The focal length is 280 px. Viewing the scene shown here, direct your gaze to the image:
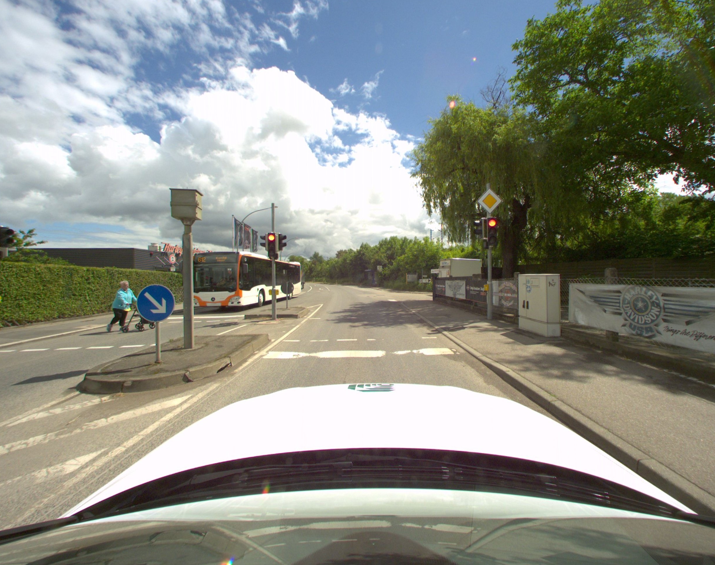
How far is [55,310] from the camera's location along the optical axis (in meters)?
10.8

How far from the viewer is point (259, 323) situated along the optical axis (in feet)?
32.3

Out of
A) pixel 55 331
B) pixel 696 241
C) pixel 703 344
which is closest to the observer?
pixel 703 344

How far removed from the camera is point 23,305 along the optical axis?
979cm

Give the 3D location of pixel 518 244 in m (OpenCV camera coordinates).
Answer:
(11.38, -2.66, 19.50)

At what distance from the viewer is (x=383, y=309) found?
13.3m

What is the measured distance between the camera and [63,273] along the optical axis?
11015 millimetres

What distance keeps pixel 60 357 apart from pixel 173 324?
4.30 meters

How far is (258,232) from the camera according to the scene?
36832 millimetres

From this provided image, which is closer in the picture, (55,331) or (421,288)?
(55,331)

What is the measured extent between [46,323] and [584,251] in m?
27.2

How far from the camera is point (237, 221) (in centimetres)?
2967

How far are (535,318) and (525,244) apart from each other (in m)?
15.8

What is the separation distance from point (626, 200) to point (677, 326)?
1794 centimetres

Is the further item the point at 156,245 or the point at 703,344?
the point at 156,245

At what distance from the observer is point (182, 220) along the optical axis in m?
5.53

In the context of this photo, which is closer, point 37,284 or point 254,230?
point 37,284

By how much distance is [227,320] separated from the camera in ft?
35.6

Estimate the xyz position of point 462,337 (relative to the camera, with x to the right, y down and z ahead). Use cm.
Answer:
(248, 129, 664)

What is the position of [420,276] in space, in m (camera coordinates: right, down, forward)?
(8.01, -0.70, 35.73)

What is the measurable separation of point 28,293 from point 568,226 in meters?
23.2

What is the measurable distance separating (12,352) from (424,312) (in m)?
11.4

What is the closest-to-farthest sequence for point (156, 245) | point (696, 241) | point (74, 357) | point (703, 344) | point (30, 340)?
point (703, 344) → point (74, 357) → point (30, 340) → point (696, 241) → point (156, 245)
